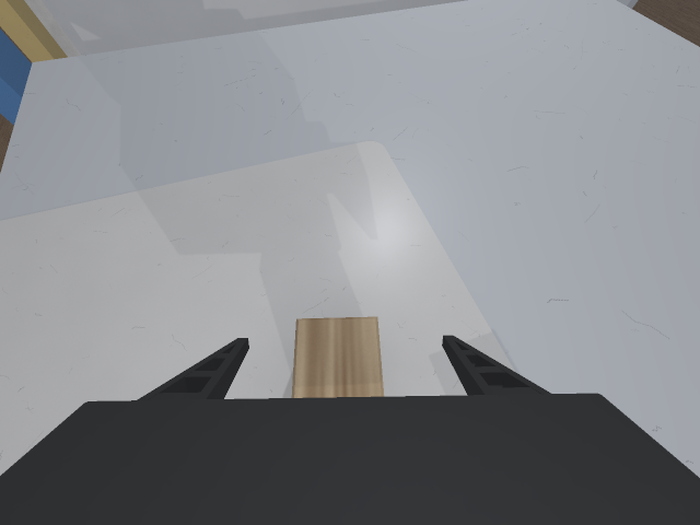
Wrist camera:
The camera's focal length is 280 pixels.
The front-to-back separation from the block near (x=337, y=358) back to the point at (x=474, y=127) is 12 centimetres.
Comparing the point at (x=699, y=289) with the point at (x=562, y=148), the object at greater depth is the point at (x=562, y=148).
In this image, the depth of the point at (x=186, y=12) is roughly 38 centimetres.
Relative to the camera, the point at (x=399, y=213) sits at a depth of 18 centimetres.
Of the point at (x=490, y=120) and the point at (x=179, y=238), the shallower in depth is the point at (x=179, y=238).
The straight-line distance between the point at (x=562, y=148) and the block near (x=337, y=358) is 23 centimetres.
